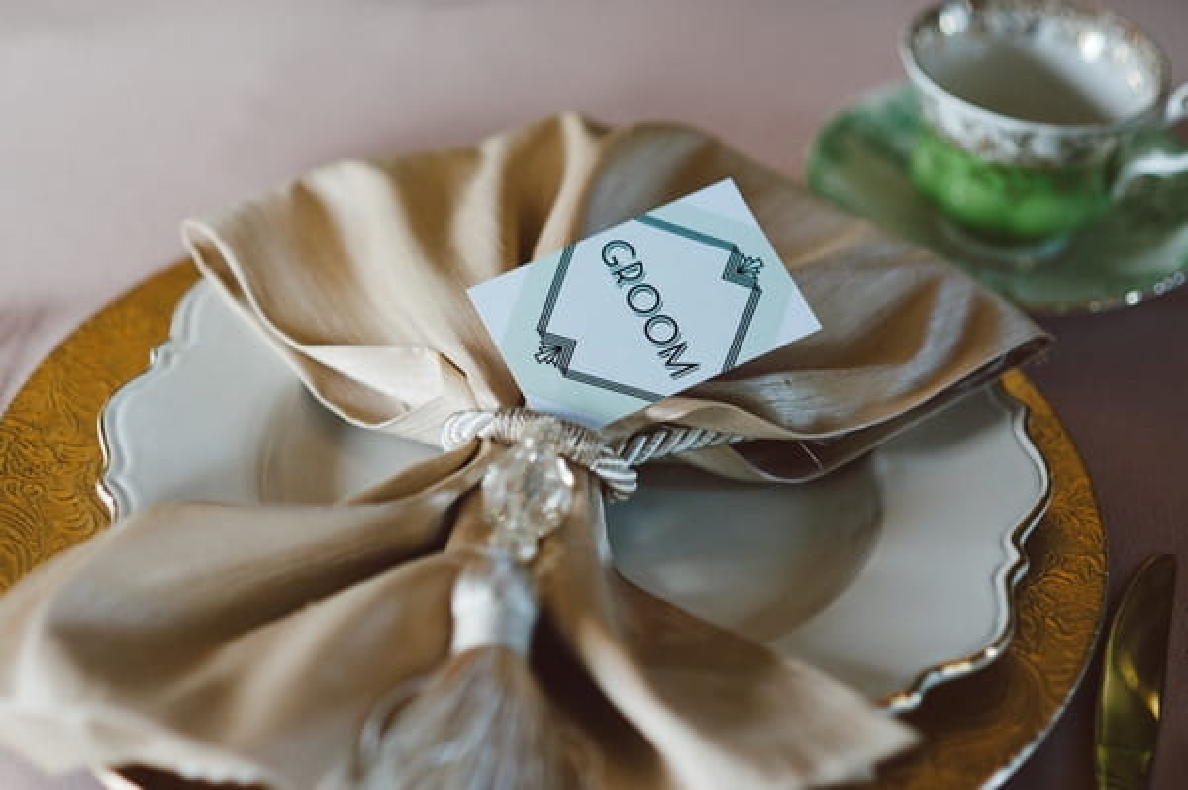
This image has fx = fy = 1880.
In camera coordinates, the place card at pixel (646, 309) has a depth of 52.4cm.
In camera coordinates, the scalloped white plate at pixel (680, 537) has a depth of 53.8cm.
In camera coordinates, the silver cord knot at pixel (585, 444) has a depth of 51.1cm.
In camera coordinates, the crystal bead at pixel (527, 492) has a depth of 49.5cm.
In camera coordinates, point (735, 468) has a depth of 54.5cm.
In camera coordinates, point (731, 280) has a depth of 52.9cm.
